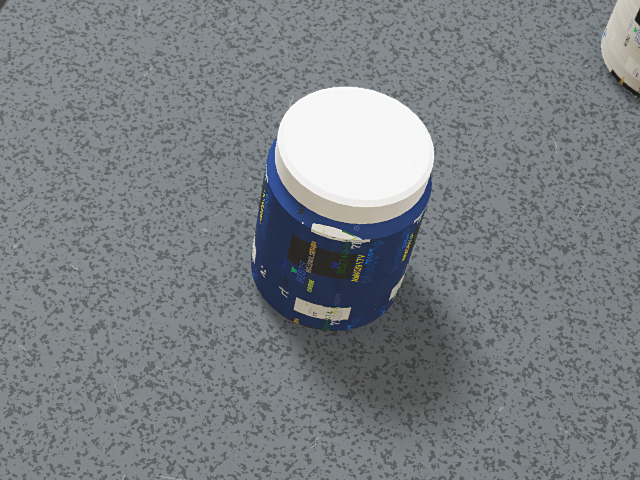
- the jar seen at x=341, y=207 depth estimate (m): 0.521
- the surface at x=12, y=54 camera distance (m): 0.667
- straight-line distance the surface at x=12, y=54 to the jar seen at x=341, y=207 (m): 0.235
